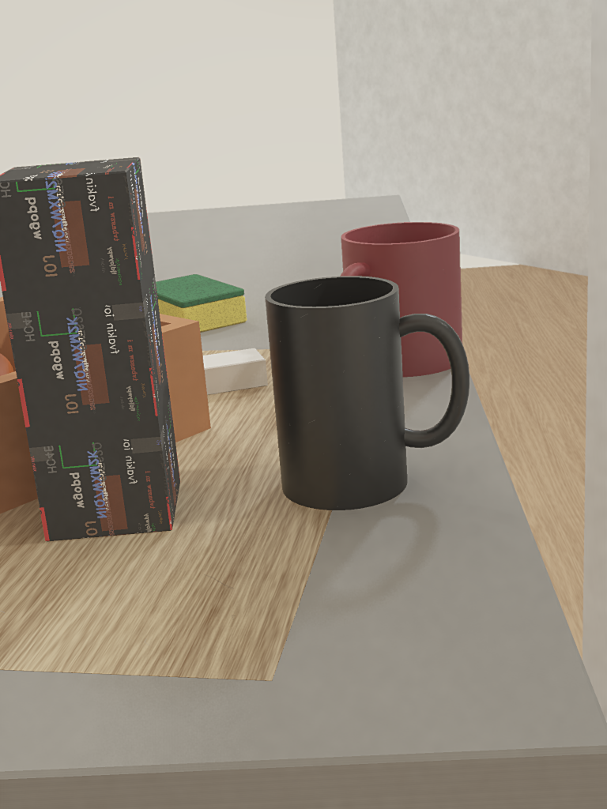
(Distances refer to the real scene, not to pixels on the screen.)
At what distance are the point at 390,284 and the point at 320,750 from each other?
0.276 m

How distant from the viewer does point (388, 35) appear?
219.01 inches

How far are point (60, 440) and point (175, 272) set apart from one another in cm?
68.7

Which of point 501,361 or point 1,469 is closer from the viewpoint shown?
point 1,469

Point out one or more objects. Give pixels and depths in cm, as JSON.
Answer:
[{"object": "box", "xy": [88, 347], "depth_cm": 52.9}, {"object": "sponge", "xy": [202, 301], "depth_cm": 94.1}]

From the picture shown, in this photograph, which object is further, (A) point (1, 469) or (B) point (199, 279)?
(B) point (199, 279)

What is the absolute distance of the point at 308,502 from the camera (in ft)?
1.898

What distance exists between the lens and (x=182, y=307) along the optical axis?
0.933 metres

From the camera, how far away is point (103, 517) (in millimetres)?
560

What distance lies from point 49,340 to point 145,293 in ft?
0.175

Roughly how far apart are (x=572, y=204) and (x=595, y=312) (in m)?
3.328

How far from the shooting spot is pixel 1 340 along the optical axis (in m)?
0.795

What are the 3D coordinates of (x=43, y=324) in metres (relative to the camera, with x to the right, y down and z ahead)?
(-0.130, -0.040, 0.524)

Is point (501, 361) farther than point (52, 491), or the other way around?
point (501, 361)

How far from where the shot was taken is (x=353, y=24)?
227.38 inches

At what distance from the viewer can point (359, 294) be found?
60.0 cm

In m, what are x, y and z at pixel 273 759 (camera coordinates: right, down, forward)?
(-0.011, 0.128, 0.380)

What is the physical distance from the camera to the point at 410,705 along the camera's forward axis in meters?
0.404
